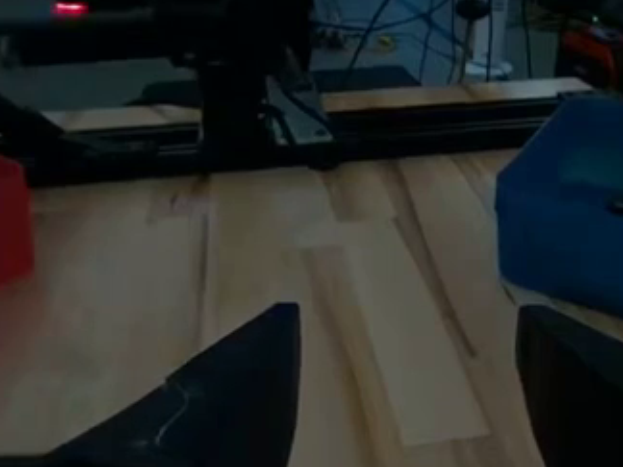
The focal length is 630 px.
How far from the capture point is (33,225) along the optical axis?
47.5cm

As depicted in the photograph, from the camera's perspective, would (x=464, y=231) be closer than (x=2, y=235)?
No

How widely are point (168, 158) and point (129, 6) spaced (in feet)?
1.29

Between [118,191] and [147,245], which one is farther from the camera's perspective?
[118,191]

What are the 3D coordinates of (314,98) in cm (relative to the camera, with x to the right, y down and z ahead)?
(0.3, -12.6, 58.3)

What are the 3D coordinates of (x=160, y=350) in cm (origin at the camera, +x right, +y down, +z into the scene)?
(-8.3, 6.5, 35.0)

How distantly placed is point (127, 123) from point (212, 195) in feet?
0.53

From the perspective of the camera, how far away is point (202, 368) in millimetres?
79

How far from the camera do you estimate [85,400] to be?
1.050 ft

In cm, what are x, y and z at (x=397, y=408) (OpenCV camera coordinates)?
(4.2, 8.5, 30.4)

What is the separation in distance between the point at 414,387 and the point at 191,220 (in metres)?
0.23

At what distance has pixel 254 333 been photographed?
0.301 ft

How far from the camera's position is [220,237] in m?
0.45

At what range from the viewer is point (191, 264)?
42.2 cm

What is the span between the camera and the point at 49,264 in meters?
0.43

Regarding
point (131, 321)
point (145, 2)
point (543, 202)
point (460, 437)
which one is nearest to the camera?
point (460, 437)

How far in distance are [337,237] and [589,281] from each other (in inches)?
6.73

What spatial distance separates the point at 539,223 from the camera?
350 millimetres

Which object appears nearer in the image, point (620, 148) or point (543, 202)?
point (543, 202)

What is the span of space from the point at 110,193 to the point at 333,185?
18.2 centimetres

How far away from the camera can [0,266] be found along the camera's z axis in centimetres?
40.5

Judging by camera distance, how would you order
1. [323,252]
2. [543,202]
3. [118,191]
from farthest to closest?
[118,191]
[323,252]
[543,202]

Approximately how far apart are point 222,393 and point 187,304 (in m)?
0.32
